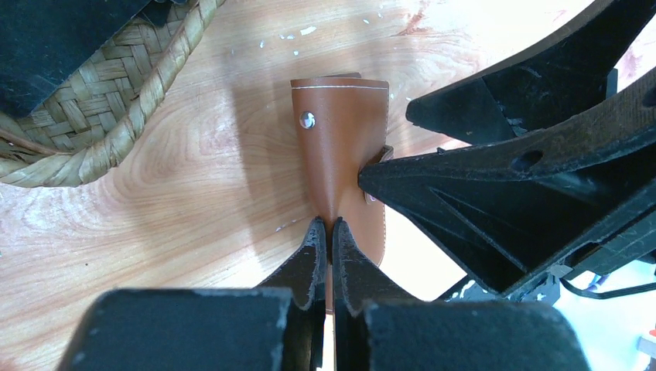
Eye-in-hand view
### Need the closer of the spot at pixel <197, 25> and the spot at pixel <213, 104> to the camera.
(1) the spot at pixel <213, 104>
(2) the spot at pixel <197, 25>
2

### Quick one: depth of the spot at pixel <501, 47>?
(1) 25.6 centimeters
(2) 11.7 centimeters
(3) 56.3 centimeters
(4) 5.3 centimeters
1

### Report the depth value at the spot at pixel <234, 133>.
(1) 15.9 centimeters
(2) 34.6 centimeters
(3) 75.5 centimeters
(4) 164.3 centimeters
1

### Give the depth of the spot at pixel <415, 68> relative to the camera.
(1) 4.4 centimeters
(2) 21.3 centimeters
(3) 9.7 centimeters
2

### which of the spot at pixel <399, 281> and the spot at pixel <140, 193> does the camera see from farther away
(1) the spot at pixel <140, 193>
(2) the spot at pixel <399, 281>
2

